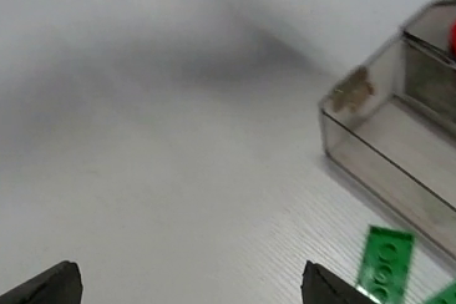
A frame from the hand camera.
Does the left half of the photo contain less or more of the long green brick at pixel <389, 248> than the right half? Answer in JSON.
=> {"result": "less"}
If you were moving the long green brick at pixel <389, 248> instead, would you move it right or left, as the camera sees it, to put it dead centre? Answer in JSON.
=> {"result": "left"}
